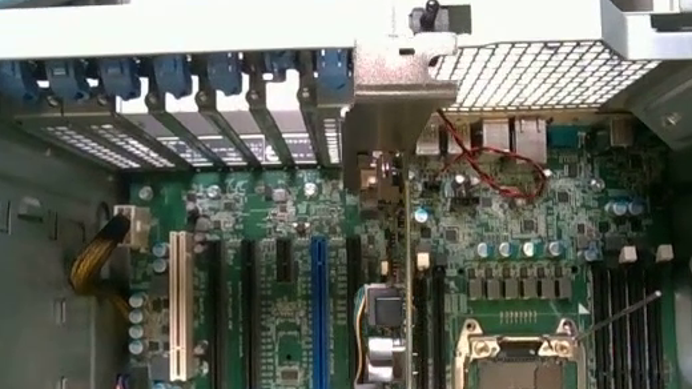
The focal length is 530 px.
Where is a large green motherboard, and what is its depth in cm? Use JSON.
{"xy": [523, 267], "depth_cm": 30.8}
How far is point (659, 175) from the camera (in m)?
0.308
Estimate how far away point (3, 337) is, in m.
0.215
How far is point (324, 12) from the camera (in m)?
0.165
